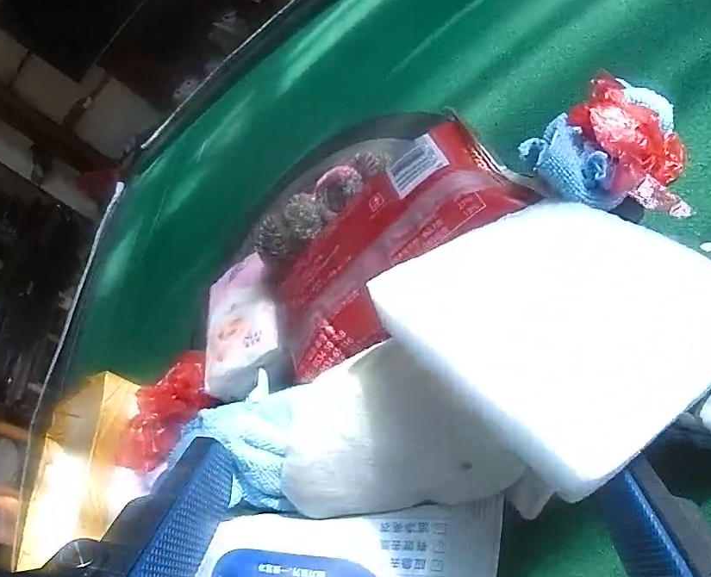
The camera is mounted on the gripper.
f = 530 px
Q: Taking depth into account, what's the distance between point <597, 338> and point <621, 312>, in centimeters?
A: roughly 0.9 cm
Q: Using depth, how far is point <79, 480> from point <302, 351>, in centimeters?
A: roughly 20.8 cm
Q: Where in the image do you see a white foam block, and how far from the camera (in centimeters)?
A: <559, 326>, 10.3 cm
